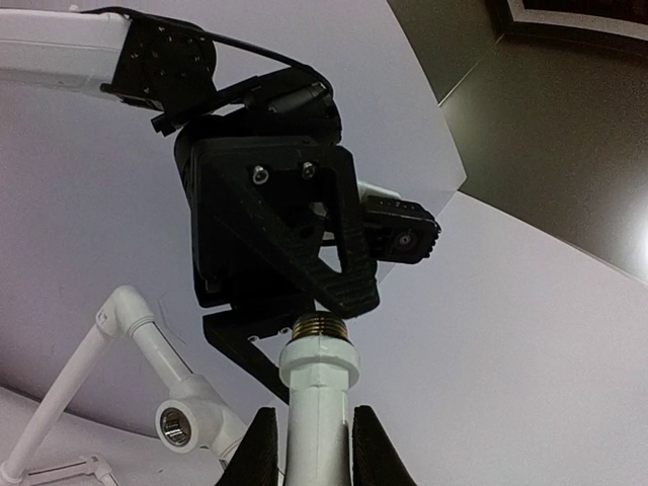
What is the depth value of the surface at (243,356)? Write numbers in words.
=> sixteen centimetres
The surface at (440,392) — depth? Write numbers in words.
=> sixty-one centimetres
distance camera the surface at (189,281)
Write numbers in words.
=> fifty-seven centimetres
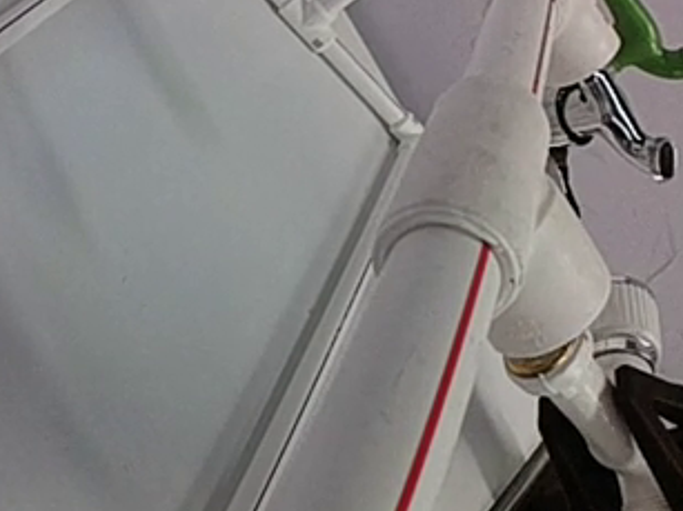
What is the depth value of the surface at (94,445)? Write numbers in words.
=> forty-nine centimetres
The surface at (370,58) — depth? Write numbers in words.
=> ninety-three centimetres
distance camera the surface at (165,305)
Write numbers in words.
=> fifty-eight centimetres
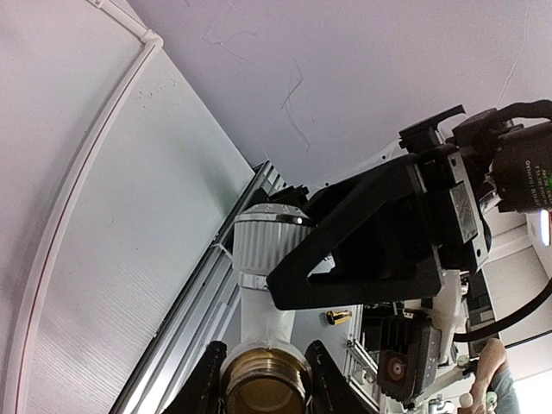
What is the depth value of the surface at (303,360)? Write numbers in words.
=> nine centimetres
The surface at (259,65) — depth? Write numbers in words.
=> sixty-one centimetres
distance camera the surface at (446,222)
Write numbers in words.
=> twelve centimetres
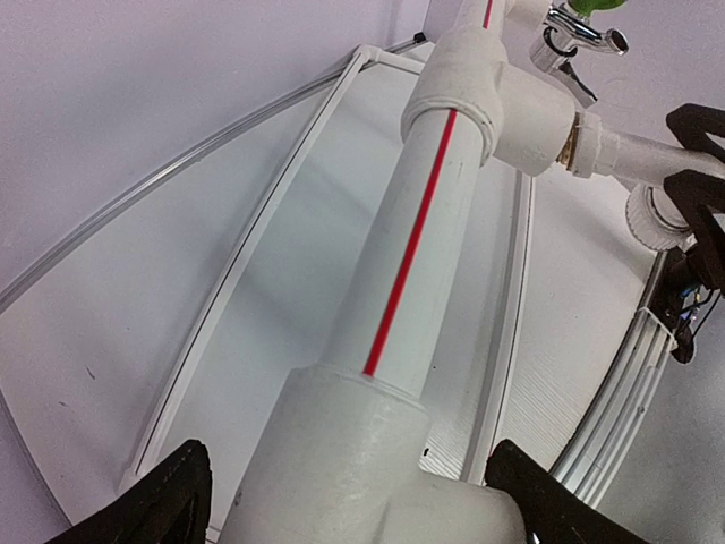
What is the depth value of the surface at (374,484)? Write numbers in words.
=> six centimetres
The surface at (333,297) — depth? Write numbers in words.
=> fifty centimetres
distance camera the surface at (518,436)
Write numbers in words.
=> forty-four centimetres
